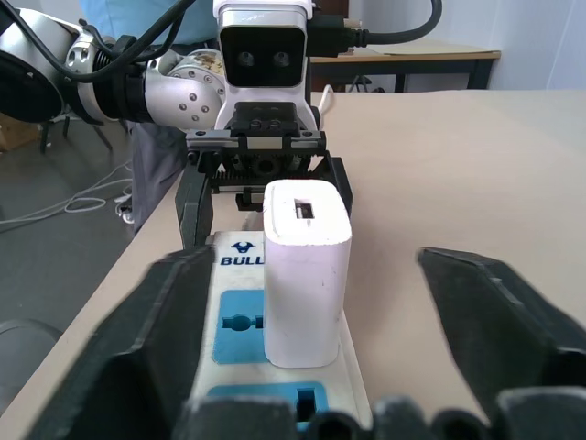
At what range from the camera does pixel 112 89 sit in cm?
27.3

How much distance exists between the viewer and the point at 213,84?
10.78 inches

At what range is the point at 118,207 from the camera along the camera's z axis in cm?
154.1

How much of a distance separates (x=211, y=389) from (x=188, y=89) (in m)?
0.230

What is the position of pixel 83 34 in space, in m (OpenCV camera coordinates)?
(-0.154, -0.141, 0.271)

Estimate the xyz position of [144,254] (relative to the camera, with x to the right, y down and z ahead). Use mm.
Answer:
(-92, 22, 232)

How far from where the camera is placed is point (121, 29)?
2.539ft

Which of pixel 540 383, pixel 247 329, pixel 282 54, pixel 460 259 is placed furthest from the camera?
pixel 282 54

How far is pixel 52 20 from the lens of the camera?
0.267 metres

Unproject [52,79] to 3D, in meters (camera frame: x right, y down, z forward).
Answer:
(-0.170, -0.102, 0.259)

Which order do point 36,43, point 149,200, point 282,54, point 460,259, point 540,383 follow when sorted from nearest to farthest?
point 540,383 → point 460,259 → point 282,54 → point 36,43 → point 149,200

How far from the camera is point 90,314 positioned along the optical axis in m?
0.184

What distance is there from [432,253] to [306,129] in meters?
0.128

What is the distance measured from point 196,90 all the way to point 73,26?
0.357 ft

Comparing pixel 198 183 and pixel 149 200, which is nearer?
pixel 198 183

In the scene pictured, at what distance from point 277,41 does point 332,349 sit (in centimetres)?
14.3

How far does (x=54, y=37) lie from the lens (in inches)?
10.34

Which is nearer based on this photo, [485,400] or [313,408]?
[485,400]

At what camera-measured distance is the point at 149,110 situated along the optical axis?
0.932ft

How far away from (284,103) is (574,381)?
0.186 meters

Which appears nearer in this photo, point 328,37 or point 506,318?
point 506,318

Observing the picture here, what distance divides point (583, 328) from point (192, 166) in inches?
6.87

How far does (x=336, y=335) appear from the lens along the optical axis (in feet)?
0.348
